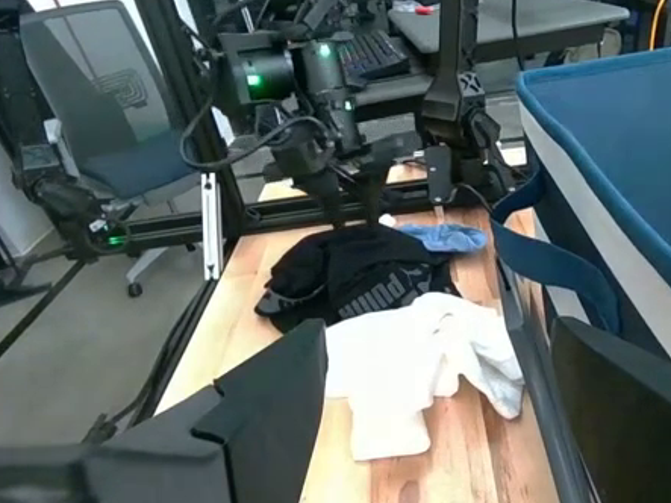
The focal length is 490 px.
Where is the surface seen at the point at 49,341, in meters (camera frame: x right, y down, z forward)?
(-1.387, 0.441, 2.588)

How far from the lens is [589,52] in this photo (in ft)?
3.85

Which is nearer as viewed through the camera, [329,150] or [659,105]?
[659,105]

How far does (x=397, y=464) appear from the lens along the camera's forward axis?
396 millimetres

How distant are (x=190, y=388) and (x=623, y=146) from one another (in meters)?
0.48

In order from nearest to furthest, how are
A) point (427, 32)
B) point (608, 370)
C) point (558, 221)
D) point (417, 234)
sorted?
point (608, 370), point (558, 221), point (417, 234), point (427, 32)

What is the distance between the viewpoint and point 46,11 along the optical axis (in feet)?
9.05

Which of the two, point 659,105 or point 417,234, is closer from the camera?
point 659,105

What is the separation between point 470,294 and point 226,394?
20.00 inches

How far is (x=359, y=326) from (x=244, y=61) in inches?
10.70

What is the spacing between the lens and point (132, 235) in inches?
34.93

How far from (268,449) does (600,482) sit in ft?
0.19

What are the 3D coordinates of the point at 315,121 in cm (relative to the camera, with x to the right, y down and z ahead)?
(-1.8, -12.7, 48.8)

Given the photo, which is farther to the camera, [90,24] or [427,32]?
[90,24]

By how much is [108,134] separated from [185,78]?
2531 mm

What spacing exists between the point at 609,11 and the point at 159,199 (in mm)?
2270

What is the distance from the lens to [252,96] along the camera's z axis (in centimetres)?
47.6

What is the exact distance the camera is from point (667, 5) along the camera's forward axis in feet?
6.96

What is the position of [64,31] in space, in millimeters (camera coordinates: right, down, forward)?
(-1432, -1176, 2812)

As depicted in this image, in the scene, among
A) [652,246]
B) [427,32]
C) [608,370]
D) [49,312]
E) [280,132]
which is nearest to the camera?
[608,370]

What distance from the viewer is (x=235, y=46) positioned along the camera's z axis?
47.2cm

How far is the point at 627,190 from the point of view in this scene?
0.37 m

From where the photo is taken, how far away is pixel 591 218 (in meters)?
0.21
